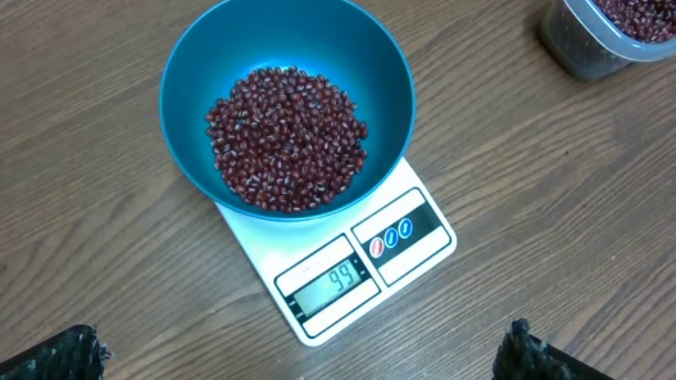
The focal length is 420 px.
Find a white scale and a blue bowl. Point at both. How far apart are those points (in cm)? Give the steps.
White scale: pixel (336, 261), depth: about 32.9 cm
Blue bowl: pixel (282, 27), depth: about 31.9 cm
Gap across the image: about 18.5 cm
Depth gap = 32.9 - 31.9 = 1.0 cm
Straight-line distance = sqrt(gap across the image^2 + depth gap^2) = sqrt(18.5^2 + 1.0^2) = 18.5 cm
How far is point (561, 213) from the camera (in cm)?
36.9
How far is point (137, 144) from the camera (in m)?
0.37
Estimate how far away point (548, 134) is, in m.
0.39
